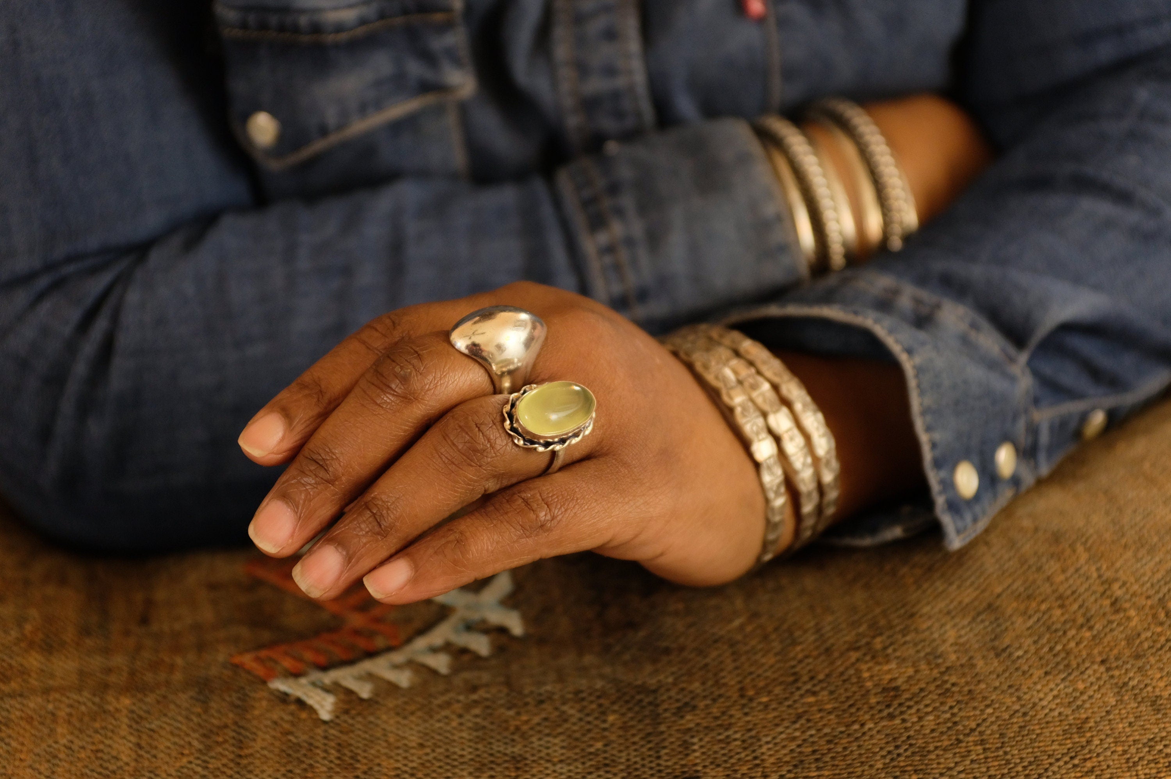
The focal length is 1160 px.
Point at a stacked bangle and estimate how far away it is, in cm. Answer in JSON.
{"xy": [769, 430], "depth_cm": 37.3}
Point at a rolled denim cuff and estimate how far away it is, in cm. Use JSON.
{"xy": [680, 223], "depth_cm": 45.0}
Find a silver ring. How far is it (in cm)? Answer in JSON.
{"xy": [501, 343], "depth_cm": 32.2}
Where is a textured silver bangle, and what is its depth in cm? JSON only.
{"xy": [745, 431], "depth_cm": 36.8}
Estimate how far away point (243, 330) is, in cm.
43.0
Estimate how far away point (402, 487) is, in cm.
31.5
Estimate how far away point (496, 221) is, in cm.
45.4
